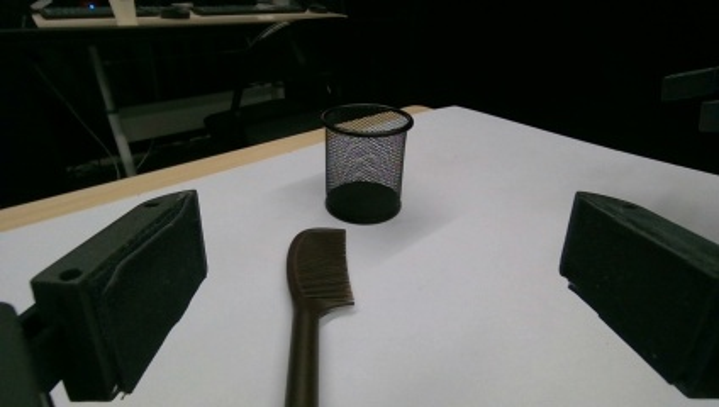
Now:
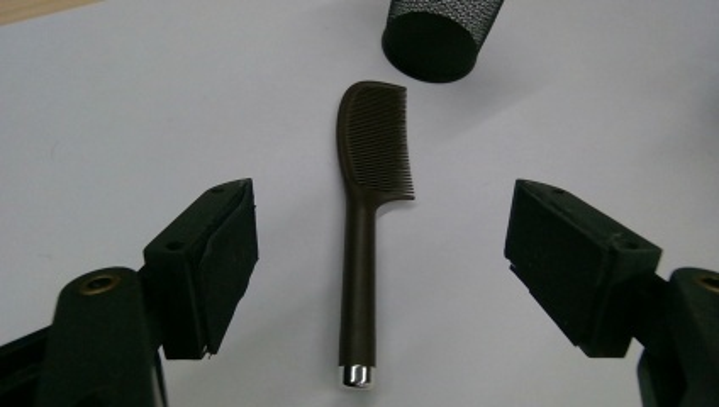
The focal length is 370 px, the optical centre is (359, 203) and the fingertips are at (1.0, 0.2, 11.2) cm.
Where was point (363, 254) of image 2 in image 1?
[305, 348]
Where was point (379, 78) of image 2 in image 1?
[322, 226]
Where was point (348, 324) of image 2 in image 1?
[292, 405]
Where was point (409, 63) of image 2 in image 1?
[347, 214]
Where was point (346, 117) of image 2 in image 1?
[295, 252]
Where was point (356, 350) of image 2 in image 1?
out of view
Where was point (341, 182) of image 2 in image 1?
[290, 300]
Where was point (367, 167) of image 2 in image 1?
[312, 284]
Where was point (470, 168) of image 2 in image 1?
[405, 277]
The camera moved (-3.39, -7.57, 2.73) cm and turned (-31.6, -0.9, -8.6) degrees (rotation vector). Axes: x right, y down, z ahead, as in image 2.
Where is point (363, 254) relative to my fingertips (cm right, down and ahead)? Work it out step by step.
Match in image 1: (305, 348)
Lens distortion: small
Without the rotation = (305, 348) rotated by (31.6, 0.9, 8.6) degrees = (309, 128)
Parallax in y = 128 - 254 = -126 px
Pixels from centre = 128 - 203 = -75 px
Depth = (focal length * move down - pixels from centre * move ahead) / parallax = (370 * (-7.57) - (-75) * 2.73) / (-126) = (-2800.9 - (-204.75)) / (-126) = -2596.15 / (-126) = 20.6 cm
Right of the camera = (x - centre x) * depth / focal length = (363 - 359) * 20.6 / 370 = 0.2 cm
Down from the camera = (y - centre y) * depth / focal length = (254 - 203) * 20.6 / 370 = 2.8 cm
From the fingertips = (right, down, depth) - fingertips = (0.2, 2.8, 20.6) - (1.0, 0.2, 11.2) = (-0.8, 2.6, 9.4) cm
Between the fingers? no
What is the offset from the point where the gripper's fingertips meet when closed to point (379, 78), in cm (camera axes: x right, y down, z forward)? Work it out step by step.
Match in image 1: (322, 226)
Lens distortion: small
Without the rotation = (322, 226) rotated by (31.6, 0.9, 8.6) degrees = (337, 0)
Parallax in y = 0 - 78 = -78 px
Pixels from centre = 0 - 203 = -203 px
Depth = (focal length * move down - pixels from centre * move ahead) / parallax = (370 * (-7.57) - (-203) * 2.73) / (-78) = (-2800.9 - (-554.19)) / (-78) = -2246.71 / (-78) = 28.8 cm
Right of the camera = (x - centre x) * depth / focal length = (379 - 359) * 28.8 / 370 = 1.6 cm
Down from the camera = (y - centre y) * depth / focal length = (78 - 203) * 28.8 / 370 = -9.7 cm
From the fingertips = (right, down, depth) - fingertips = (1.6, -9.7, 28.8) - (1.0, 0.2, 11.2) = (0.6, -9.9, 17.6) cm
Between the fingers? no
